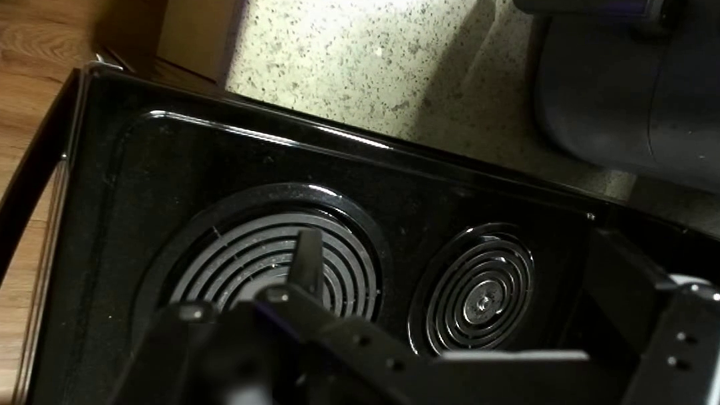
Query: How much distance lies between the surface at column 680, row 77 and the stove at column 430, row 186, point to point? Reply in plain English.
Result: It's about 0.228 m.
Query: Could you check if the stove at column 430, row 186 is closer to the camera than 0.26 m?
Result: nope
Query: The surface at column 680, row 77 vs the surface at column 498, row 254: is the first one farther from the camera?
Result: nope
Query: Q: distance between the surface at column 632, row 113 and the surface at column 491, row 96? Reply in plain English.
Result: Looks like 0.144 m.
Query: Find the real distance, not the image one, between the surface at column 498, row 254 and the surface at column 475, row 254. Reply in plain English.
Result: About 0.032 m, straight-line.
